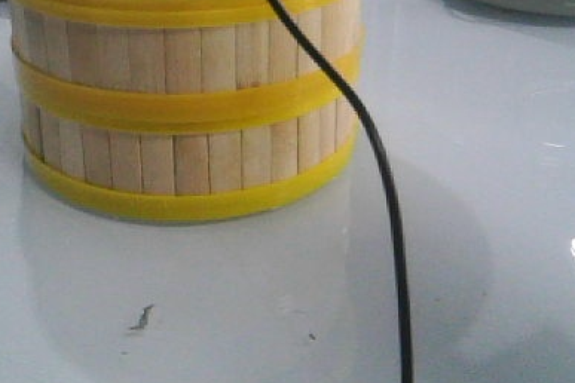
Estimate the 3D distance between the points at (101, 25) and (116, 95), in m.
0.037
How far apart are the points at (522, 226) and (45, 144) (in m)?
0.272
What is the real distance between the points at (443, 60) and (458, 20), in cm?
11.0
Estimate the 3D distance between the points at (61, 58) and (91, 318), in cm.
13.2
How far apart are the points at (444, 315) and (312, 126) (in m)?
0.123
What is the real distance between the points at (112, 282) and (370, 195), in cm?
16.1
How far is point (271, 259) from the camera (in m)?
0.380
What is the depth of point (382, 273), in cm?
36.6
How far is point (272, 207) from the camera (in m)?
0.410
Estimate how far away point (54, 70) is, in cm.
38.8
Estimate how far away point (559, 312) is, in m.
0.339
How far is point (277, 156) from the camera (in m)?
0.401
